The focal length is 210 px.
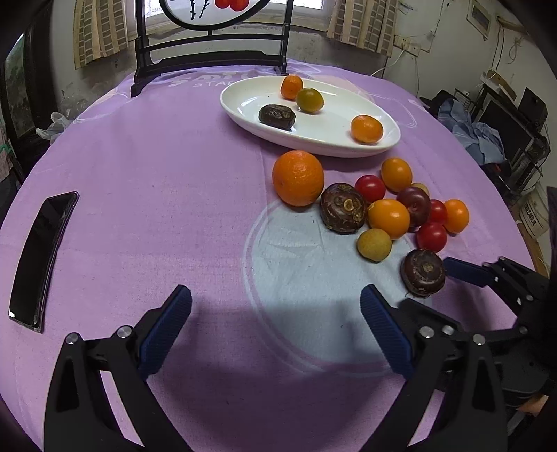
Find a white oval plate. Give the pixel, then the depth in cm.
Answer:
(334,143), 18.0 cm

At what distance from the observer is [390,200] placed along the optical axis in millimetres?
160

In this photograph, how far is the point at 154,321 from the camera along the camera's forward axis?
7.5cm

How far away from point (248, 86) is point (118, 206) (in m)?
0.270

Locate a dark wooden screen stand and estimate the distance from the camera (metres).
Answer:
(209, 59), 0.365 metres

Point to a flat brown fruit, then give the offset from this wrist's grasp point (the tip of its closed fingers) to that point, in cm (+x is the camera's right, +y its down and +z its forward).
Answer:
[423,273], offset (11.5, 0.0, 0.4)

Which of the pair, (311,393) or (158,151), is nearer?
(311,393)

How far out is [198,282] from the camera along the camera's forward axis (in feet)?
0.442

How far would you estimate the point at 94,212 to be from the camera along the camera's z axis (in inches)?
6.03

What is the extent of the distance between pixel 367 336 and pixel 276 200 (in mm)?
131

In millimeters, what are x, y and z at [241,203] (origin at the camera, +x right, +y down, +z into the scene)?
(-28, -21, 177)

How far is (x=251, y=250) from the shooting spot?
0.504ft

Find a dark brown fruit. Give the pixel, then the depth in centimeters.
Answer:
[277,116], 21.9 centimeters

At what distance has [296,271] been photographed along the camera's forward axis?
0.485ft

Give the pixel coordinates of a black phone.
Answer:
(42,257)

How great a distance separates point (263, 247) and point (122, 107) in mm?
390

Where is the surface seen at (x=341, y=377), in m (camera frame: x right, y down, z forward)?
(0.041, 0.093, 0.105)

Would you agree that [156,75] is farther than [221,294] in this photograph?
Yes

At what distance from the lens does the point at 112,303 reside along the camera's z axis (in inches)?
4.48

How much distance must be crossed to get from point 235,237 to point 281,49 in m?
0.454

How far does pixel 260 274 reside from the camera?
0.144m

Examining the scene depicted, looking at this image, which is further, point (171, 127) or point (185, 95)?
point (185, 95)
